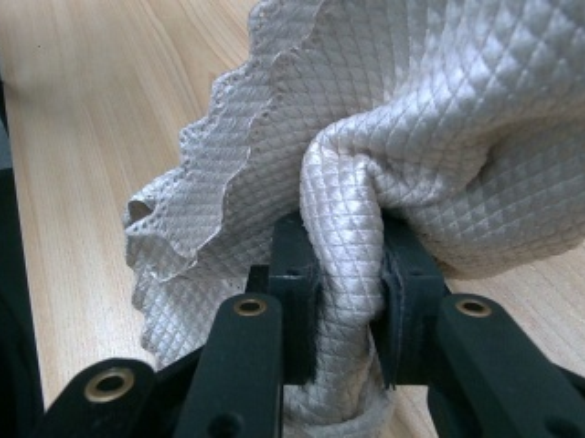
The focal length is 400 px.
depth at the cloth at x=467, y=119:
2.5 inches
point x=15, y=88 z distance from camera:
10.9 inches
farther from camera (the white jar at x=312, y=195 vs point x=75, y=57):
Can't see any white jar
